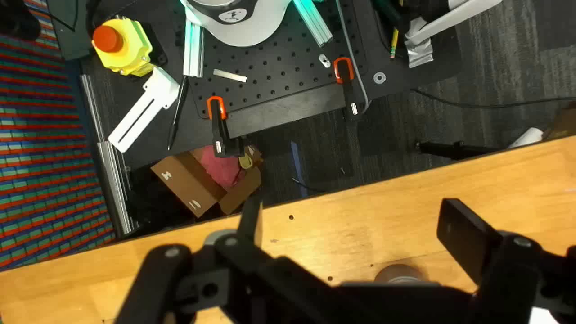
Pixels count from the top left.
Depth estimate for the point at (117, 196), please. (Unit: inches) 59.8 inches
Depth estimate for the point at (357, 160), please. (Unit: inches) 59.7 inches
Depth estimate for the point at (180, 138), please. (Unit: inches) 24.1 inches
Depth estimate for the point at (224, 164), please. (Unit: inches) 56.9 inches
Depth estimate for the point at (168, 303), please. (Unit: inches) 3.4 inches
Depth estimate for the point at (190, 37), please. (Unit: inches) 21.9 inches
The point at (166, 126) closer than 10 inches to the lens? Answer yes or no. No
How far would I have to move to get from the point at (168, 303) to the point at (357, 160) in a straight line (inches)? 58.0 inches
